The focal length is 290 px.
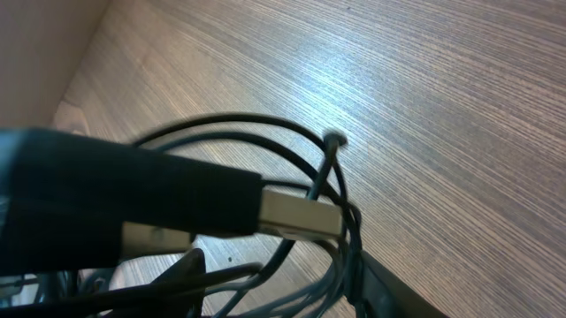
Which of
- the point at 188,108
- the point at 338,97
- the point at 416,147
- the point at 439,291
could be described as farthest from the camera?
the point at 188,108

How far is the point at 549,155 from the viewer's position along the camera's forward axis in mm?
200

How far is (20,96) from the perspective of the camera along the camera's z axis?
652mm

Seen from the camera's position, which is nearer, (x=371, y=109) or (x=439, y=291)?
(x=439, y=291)

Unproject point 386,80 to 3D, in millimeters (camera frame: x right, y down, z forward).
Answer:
(101, -74, 273)

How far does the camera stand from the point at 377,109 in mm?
273

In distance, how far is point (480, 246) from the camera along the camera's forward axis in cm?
21.2

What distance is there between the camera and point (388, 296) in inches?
2.54

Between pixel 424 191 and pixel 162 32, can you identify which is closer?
pixel 424 191

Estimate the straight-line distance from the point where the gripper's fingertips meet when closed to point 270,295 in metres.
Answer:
0.231

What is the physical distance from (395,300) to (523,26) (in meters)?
0.266

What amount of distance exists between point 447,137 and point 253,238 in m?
0.218

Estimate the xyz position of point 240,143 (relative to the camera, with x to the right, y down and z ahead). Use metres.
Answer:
(-0.049, -0.018, 0.359)

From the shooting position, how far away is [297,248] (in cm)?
29.2

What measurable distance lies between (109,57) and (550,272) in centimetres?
74.1

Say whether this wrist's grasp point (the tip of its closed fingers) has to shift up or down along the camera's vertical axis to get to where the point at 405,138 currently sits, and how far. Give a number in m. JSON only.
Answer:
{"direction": "up", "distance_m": 0.053}

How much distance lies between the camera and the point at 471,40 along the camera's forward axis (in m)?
0.240

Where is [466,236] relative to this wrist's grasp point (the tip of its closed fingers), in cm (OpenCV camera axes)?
(14.3, 2.5, 12.3)

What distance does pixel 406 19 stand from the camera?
0.273 m

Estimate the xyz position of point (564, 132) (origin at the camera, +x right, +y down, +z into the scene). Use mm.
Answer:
(198, -18, 198)

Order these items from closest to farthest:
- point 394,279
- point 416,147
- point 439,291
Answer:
1. point 394,279
2. point 439,291
3. point 416,147

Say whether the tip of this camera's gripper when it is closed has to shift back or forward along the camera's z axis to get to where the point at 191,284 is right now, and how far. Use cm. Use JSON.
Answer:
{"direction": "back", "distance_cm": 1.7}

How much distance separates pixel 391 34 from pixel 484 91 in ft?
0.331

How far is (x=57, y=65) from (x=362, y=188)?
0.755 metres

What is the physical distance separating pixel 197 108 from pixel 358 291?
37.7 cm

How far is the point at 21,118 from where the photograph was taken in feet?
2.231

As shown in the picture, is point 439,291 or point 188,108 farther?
point 188,108
